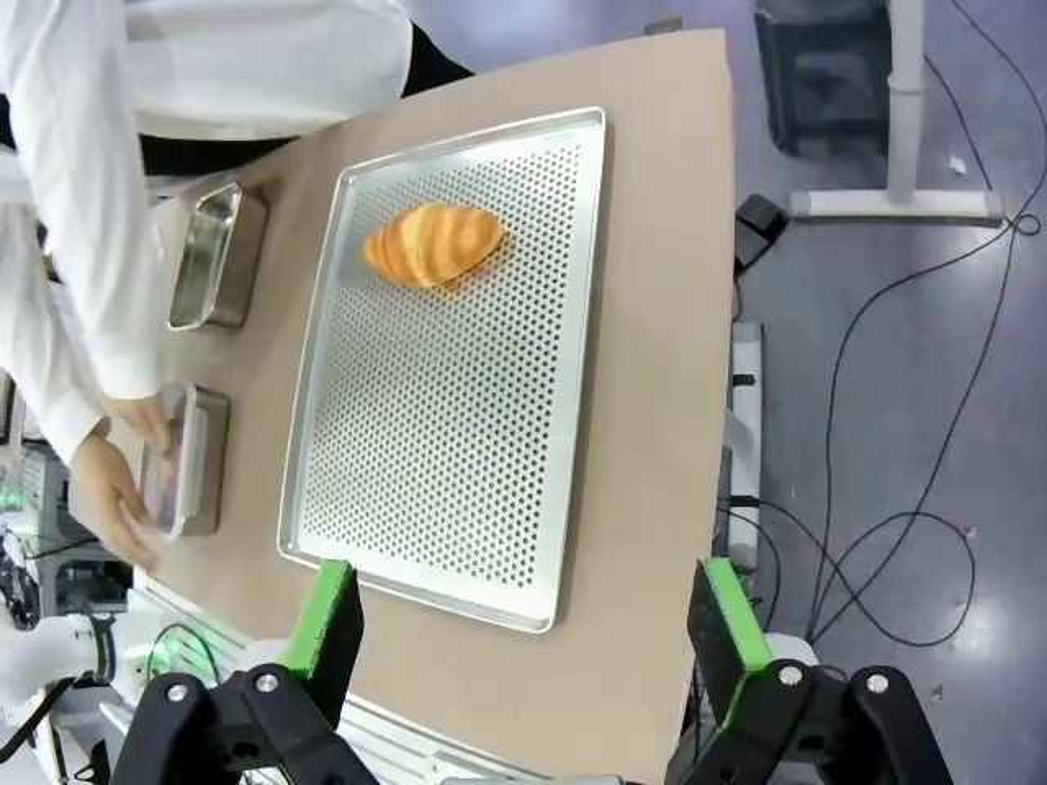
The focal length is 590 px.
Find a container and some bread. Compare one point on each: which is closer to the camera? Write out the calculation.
Container: at (188, 466), depth ≈ 57.7 cm
Bread: at (429, 244), depth ≈ 46.1 cm
Compare the depths: 46.1 < 57.7
Answer: bread
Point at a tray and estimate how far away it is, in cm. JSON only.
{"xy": [444, 444], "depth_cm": 47.5}
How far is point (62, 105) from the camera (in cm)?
34.9
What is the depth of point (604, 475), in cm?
40.5
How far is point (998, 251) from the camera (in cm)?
95.3
